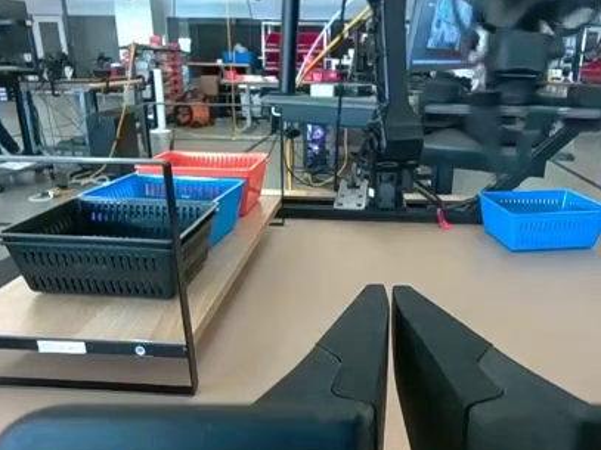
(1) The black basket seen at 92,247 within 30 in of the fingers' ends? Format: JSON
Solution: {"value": true}
